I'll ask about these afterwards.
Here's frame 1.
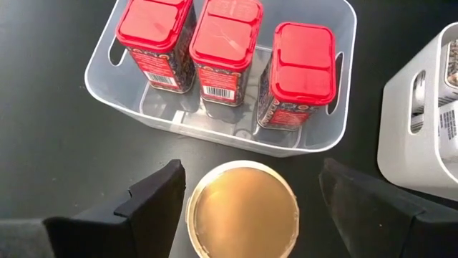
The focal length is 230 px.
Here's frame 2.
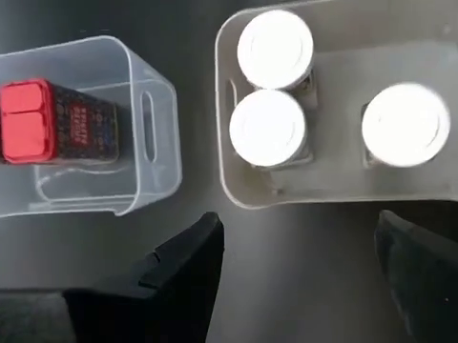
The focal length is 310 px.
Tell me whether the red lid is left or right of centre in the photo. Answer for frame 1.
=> Right
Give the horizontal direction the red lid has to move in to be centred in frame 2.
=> Right
